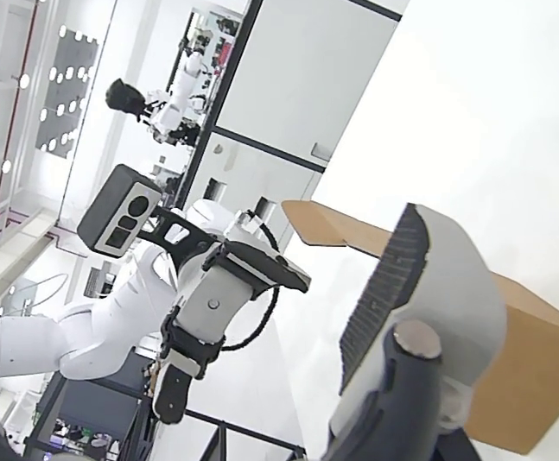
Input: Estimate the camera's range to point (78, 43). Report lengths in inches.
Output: Roughly 192.9 inches.
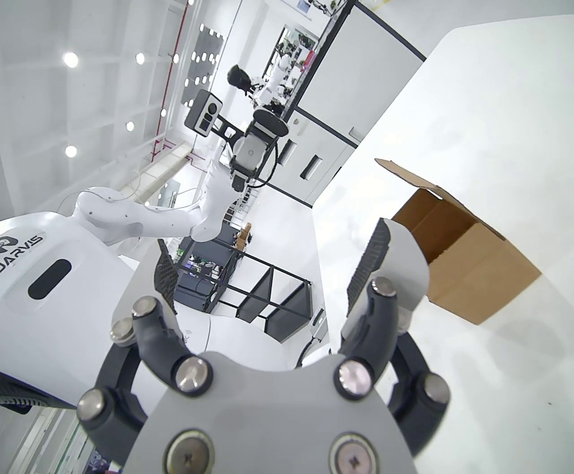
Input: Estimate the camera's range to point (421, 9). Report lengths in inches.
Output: Roughly 79.3 inches.
